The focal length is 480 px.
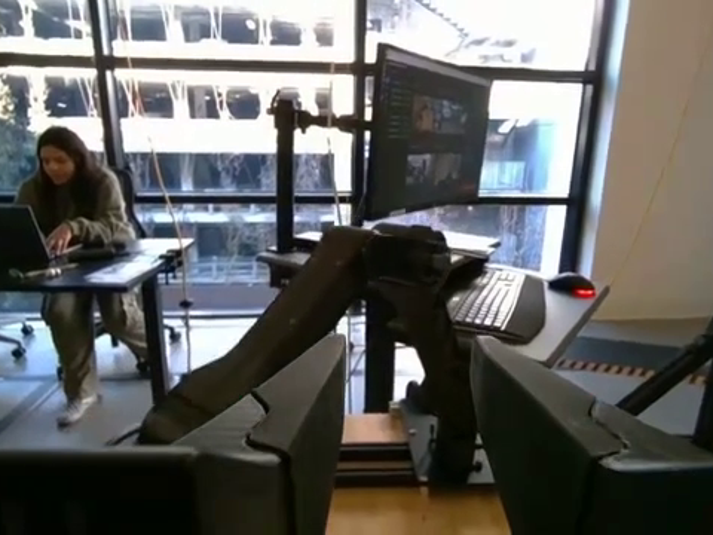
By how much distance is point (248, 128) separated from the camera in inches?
127.97

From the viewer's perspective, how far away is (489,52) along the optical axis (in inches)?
125.06

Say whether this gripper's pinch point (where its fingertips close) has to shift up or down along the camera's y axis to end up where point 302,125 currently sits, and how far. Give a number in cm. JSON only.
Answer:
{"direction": "up", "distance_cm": 38.5}

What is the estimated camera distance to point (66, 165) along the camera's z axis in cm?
222.0

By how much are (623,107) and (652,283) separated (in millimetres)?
1173

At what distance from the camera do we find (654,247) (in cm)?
310.2

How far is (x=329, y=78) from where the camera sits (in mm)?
3205

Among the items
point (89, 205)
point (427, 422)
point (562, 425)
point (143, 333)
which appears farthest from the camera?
point (143, 333)

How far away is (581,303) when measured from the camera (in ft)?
3.85

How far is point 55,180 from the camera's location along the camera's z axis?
7.358 feet

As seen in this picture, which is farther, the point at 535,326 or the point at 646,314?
the point at 646,314

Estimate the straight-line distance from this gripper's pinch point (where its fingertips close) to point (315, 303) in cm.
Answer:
27.2

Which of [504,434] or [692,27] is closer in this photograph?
[504,434]

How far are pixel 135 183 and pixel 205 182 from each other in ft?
1.56

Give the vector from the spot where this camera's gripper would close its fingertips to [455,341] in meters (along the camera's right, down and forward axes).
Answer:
(0.106, 0.067, 0.461)

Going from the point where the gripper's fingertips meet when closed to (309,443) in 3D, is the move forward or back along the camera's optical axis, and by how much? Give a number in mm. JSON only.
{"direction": "back", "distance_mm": 39}

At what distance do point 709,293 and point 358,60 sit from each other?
110.92 inches

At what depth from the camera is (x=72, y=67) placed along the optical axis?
3039mm

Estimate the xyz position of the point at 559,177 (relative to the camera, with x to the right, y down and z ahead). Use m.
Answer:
(1.454, -0.644, 3.425)

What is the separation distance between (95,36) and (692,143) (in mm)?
3749

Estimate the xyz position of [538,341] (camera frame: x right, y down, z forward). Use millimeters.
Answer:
(370, 149, 969)

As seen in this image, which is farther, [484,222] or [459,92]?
[484,222]

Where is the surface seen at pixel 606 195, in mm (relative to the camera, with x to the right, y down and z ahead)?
(1594, -459, 3032)

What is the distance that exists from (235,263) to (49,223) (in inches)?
54.25

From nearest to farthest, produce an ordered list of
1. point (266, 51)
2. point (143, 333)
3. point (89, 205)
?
point (89, 205) → point (143, 333) → point (266, 51)

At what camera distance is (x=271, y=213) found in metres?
3.41

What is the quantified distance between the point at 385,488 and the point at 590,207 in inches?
120.79
